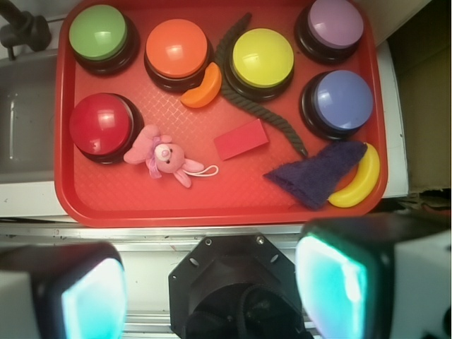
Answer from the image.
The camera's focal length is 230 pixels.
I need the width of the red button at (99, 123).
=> 7 cm
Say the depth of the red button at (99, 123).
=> 25 cm
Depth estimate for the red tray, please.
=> 29 cm
